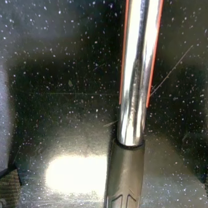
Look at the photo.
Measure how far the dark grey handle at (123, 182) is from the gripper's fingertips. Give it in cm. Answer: 1.3 centimetres
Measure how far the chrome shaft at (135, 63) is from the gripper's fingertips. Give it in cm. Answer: 5.5 centimetres
